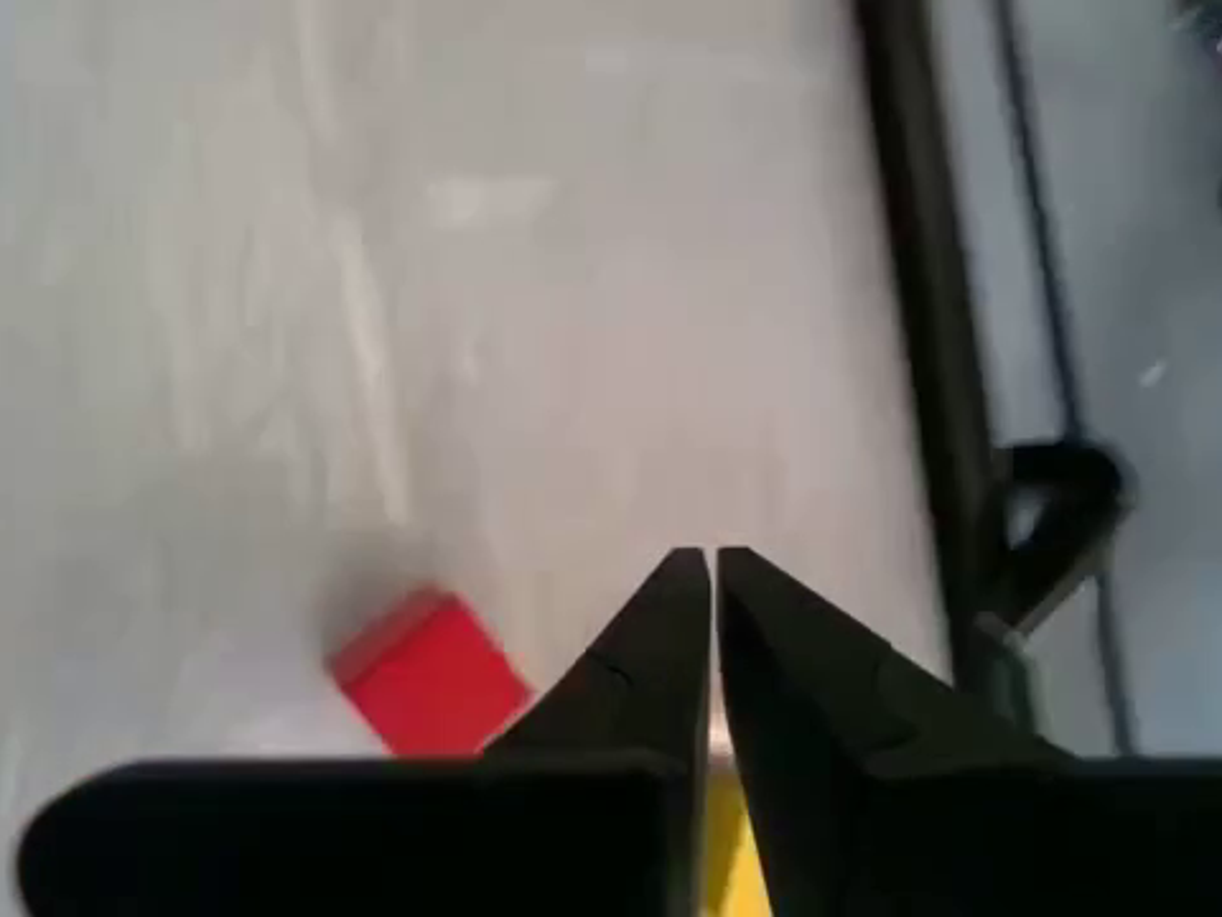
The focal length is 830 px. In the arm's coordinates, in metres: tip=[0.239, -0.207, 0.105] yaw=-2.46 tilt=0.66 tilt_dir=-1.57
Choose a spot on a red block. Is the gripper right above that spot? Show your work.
Red block: at (428, 676)
Spot straight below the gripper: (465, 584)
Offset right in the picture ≈ -0.013 m
Offset up in the picture ≈ -0.021 m
Picture right, in the arm's axes = (cos(yaw), sin(yaw)) = (cos(-2.46), sin(-2.46)) = (-0.777, -0.630)
Picture up, in the arm's axes = (-sin(yaw), cos(yaw)) = (0.630, -0.777)
Move = offset right * picture right + offset up * picture up = -0.013 * (-0.777, -0.630) + (-0.021) * (0.630, -0.777) = (-0.003, 0.025) m
New position = tip + move = (0.239, -0.207) + (-0.003, 0.025) = (0.236, -0.182) m
Length of the move = sqrt((-0.003)^2 + 0.025^2) = 0.025 m
Lined up (within 0.02 m)? 0.025 >= 0.02, so no
